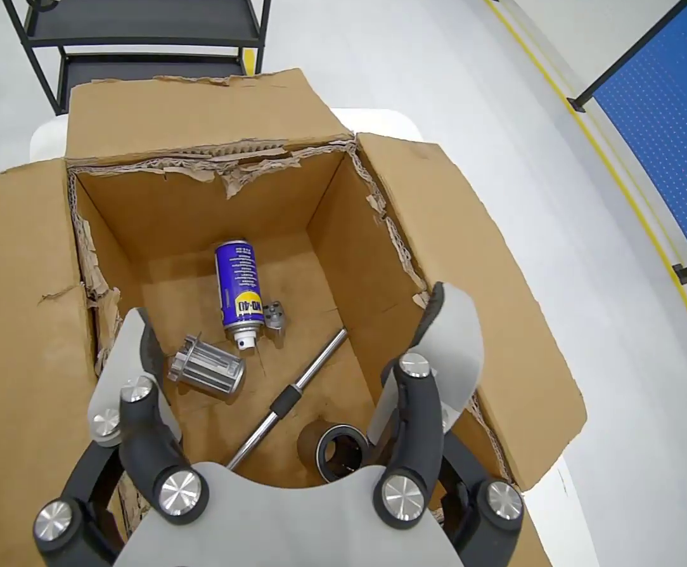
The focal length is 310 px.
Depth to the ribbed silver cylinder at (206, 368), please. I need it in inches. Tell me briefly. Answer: Roughly 10.5 in from the viewpoint.
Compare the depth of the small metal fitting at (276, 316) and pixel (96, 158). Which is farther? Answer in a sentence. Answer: The small metal fitting at (276, 316) is more distant.
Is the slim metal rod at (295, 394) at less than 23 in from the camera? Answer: Yes
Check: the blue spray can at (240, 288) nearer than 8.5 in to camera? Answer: No
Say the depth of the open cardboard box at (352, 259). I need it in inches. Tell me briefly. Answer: 13.0 in from the camera.
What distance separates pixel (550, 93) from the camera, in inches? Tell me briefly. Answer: 90.0 in from the camera.
